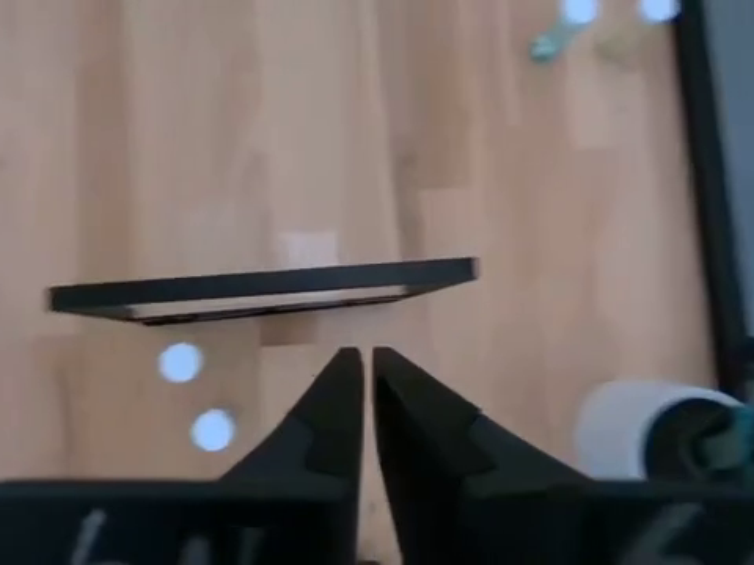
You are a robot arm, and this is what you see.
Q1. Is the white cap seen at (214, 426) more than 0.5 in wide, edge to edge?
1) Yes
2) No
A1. 1

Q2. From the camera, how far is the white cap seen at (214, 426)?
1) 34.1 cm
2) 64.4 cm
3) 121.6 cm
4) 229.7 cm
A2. 1

